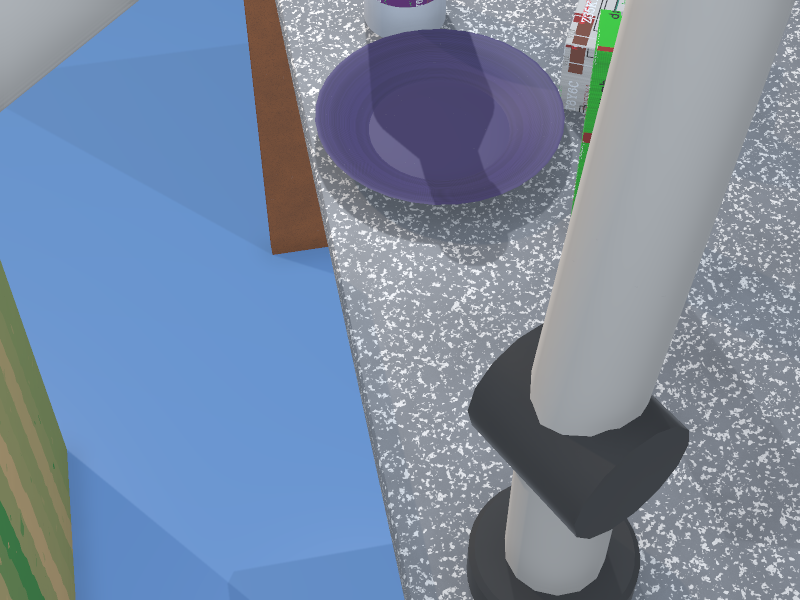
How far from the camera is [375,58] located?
1231mm

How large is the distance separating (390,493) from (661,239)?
15.74 inches

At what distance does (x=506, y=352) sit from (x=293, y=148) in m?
1.28

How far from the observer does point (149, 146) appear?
2342mm

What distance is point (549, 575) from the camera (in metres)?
0.88

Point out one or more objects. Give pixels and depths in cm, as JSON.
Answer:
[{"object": "plate", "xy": [439, 116], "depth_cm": 120.6}]

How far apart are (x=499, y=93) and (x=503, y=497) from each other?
42.3 cm

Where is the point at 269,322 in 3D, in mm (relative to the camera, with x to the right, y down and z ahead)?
(-198, 34, 2113)

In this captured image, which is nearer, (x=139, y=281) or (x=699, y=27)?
(x=699, y=27)

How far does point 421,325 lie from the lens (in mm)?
1071

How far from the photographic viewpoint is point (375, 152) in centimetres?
117.9

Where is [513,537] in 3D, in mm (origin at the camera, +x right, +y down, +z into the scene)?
(71, 150, 876)

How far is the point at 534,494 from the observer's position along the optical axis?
2.667 ft

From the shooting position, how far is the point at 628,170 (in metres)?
0.62

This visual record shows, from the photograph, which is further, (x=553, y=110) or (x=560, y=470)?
(x=553, y=110)

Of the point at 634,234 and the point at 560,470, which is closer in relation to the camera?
the point at 634,234

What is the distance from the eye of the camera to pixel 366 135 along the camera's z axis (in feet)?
3.91

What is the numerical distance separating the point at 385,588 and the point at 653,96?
134.7 cm
